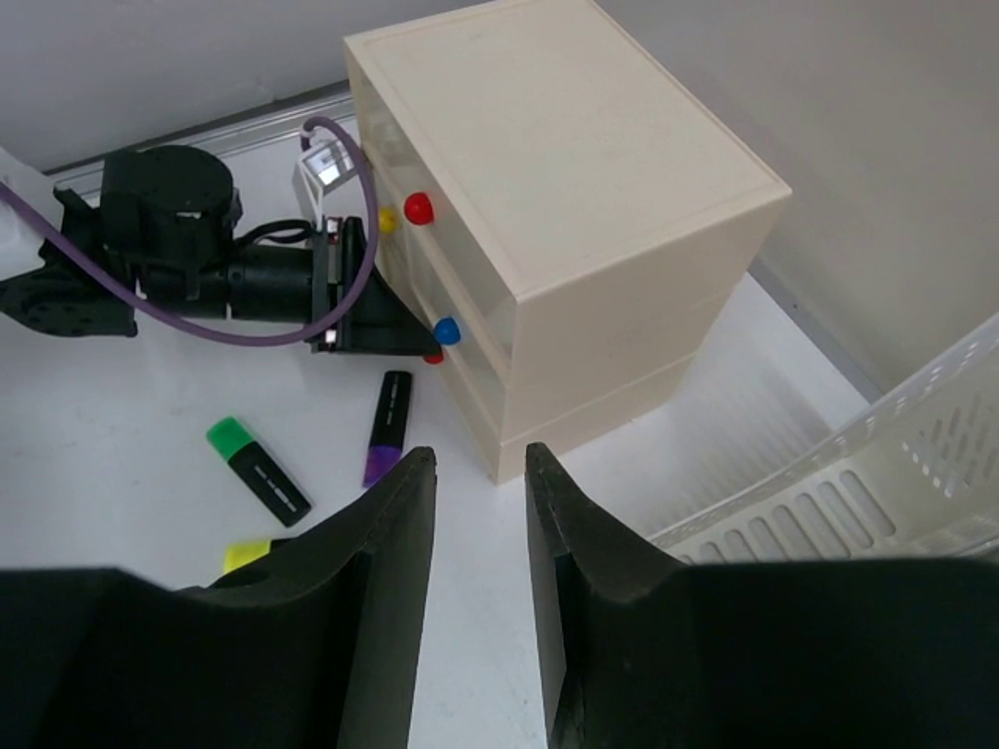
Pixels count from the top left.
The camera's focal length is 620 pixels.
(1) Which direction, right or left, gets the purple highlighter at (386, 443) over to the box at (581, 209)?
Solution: Right.
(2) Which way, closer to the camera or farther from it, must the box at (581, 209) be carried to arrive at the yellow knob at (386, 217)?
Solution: Farther.
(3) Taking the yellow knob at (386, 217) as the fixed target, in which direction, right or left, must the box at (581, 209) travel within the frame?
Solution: Left.
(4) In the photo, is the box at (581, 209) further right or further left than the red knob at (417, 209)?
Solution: Right.
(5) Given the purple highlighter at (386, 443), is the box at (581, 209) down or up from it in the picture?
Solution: Up.
